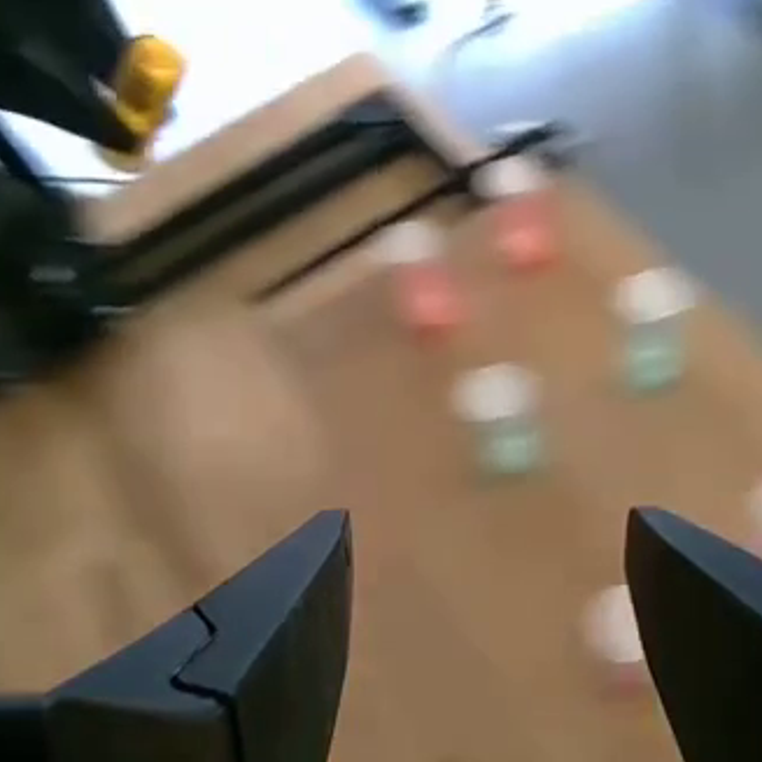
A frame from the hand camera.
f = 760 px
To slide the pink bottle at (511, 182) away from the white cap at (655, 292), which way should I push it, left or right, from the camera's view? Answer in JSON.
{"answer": "left"}
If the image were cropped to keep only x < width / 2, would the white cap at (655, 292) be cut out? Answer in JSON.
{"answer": "yes"}
